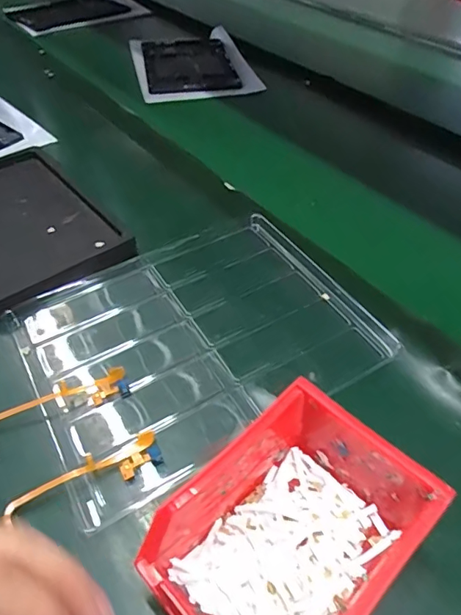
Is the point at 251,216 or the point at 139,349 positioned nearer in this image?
the point at 139,349

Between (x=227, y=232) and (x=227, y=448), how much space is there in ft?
0.969

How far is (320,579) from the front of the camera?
28.0 cm

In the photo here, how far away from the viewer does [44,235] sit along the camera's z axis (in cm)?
50.9

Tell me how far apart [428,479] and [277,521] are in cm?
9.8

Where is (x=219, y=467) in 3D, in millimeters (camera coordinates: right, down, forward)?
(-6, 88, 263)

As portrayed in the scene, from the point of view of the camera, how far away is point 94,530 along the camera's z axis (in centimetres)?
30.0

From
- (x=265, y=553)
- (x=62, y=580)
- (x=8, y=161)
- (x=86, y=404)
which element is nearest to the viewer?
(x=62, y=580)

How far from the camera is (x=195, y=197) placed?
550mm

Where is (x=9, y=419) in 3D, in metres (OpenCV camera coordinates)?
(-0.170, 0.086, 0.366)

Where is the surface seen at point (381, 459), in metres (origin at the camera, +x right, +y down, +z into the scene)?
(0.085, 0.086, 0.269)

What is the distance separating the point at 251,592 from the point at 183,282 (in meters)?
0.273

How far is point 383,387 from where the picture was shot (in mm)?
374

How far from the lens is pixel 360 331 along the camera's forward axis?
16.41 inches

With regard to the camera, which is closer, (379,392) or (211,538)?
(211,538)

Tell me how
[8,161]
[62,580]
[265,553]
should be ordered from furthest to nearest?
[8,161] > [265,553] > [62,580]

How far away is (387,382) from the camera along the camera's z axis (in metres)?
0.376

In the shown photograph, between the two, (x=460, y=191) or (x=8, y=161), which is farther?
(x=460, y=191)

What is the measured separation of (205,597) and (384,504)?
0.407 ft

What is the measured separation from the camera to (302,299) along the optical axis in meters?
0.441

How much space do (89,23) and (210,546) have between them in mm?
1266

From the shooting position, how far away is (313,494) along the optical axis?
1.028 ft

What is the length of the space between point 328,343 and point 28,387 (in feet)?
0.817
